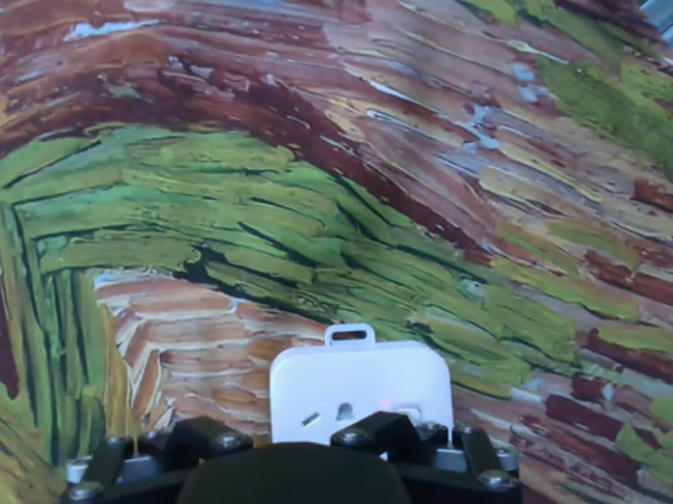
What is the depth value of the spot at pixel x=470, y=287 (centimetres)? Looks like 30 centimeters.
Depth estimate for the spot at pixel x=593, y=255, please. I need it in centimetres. 30 centimeters.
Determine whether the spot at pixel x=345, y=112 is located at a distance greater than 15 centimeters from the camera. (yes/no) yes
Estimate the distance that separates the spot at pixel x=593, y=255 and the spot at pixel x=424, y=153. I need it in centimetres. Looks like 9 centimeters.
